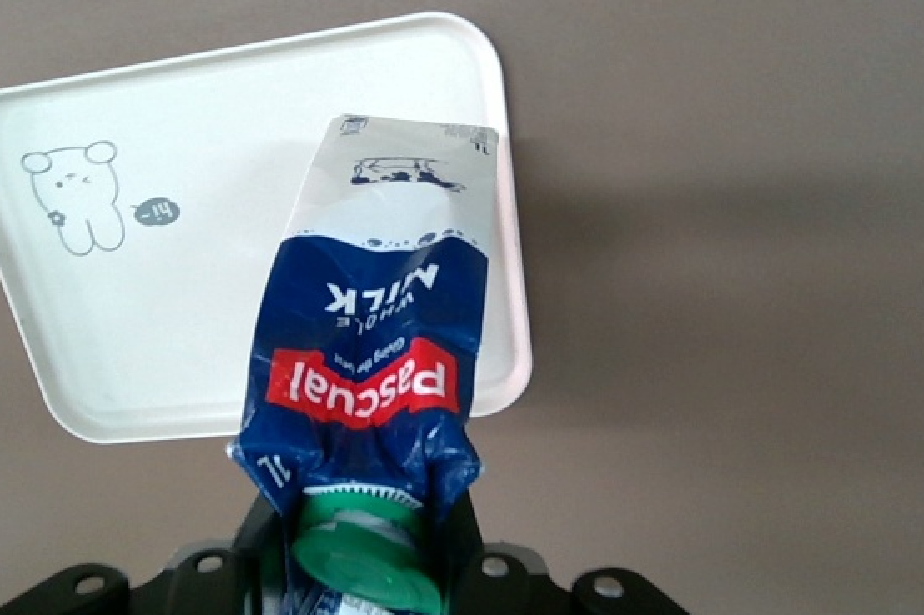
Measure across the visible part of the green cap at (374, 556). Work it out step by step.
Physical span ≈ 2.1 cm
Edge pixels: (361, 597), (393, 501)
Span in the image = sqrt((393 - 361)^2 + (597 - 501)^2) = 101 px
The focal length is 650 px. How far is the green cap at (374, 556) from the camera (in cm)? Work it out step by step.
Depth = focal length * physical span / span in the image = 650 * 2.1 / 101 = 13.5 cm
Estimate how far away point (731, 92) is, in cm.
31.8
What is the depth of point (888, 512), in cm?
37.6
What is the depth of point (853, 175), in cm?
32.2
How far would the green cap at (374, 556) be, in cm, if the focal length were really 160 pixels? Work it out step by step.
Depth = focal length * physical span / span in the image = 160 * 2.1 / 101 = 3.3 cm
